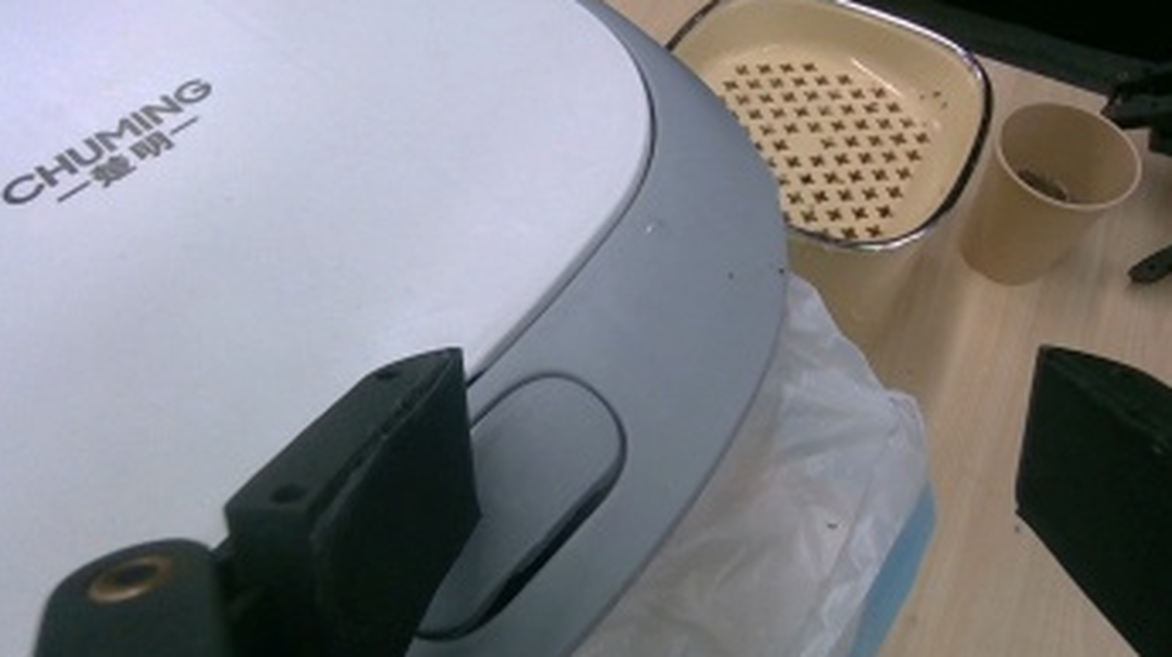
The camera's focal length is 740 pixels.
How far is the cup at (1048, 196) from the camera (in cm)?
38.4
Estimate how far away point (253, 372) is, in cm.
9.6
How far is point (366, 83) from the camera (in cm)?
14.2
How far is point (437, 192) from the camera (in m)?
0.130
